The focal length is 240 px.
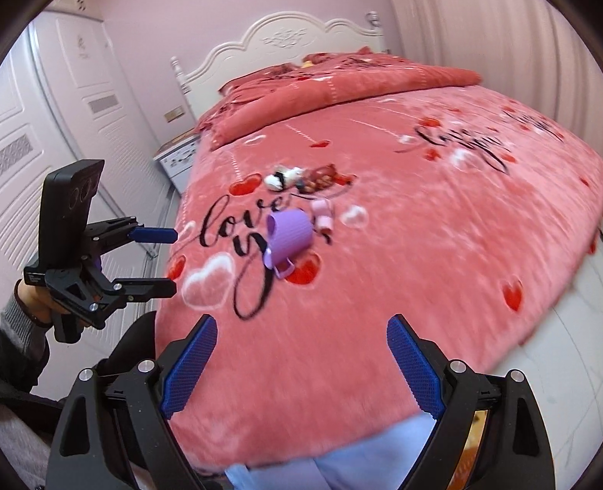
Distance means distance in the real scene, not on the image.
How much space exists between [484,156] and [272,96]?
0.775 meters

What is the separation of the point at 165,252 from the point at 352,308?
1.278 metres

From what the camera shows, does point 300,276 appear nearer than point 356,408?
No

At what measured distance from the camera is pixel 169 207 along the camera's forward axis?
159.5 cm

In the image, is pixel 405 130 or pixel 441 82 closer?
pixel 405 130

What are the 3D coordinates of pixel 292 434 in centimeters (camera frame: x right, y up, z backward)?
(-0.9, -19.9, -19.1)

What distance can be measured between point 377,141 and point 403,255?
383 mm

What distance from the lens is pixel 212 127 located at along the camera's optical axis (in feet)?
3.545

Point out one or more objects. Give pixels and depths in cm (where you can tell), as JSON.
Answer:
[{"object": "purple cup", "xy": [290, 238], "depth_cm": 31.1}, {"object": "headboard", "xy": [285, 36]}, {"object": "white scrap", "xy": [287, 175], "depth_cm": 46.3}]

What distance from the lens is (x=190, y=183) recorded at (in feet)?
2.212

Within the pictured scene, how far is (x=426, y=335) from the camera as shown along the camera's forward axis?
221 mm

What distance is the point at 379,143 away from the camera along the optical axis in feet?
1.741

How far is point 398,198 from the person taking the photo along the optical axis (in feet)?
1.207

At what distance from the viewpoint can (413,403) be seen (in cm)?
19.3

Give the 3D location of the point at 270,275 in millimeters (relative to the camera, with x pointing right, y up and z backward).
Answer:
(-43, -42, -325)

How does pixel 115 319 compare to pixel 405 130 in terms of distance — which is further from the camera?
pixel 115 319

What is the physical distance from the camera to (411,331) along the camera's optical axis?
0.092m

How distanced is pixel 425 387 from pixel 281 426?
0.657 feet
